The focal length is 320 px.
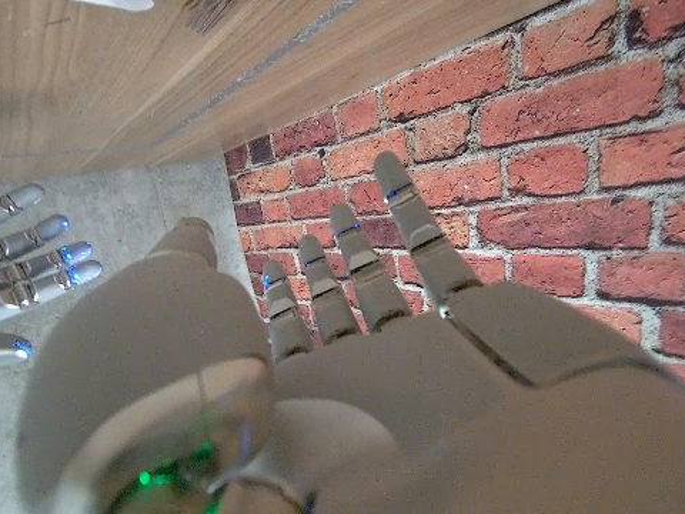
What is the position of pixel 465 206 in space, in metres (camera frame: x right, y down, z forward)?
(0.190, -0.073, 0.527)

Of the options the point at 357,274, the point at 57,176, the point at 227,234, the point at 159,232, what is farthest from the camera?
the point at 227,234

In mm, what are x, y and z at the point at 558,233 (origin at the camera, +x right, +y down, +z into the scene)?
(290, -29, 469)

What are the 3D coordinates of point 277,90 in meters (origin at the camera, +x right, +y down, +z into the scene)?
(-0.095, -0.217, 0.450)

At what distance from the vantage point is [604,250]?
0.449 metres

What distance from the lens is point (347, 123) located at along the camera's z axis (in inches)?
23.80

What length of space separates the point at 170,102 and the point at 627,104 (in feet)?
1.746

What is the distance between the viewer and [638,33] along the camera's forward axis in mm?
379

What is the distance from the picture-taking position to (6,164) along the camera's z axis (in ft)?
1.472

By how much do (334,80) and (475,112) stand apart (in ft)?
0.682

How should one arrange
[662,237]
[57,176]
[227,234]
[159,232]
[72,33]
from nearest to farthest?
1. [72,33]
2. [662,237]
3. [57,176]
4. [159,232]
5. [227,234]

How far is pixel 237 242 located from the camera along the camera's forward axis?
98.0 cm

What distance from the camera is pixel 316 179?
0.687 meters

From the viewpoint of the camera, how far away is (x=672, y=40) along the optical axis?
368 mm

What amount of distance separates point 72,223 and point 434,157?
2.473 ft

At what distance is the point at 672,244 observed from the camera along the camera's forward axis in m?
0.412

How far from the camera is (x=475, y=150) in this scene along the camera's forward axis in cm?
49.6

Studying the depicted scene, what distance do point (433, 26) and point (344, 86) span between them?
172 mm

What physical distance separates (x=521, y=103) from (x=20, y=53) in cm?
52.6

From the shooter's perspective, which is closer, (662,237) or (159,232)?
(662,237)

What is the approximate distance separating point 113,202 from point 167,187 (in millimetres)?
138

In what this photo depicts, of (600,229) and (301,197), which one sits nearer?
(600,229)
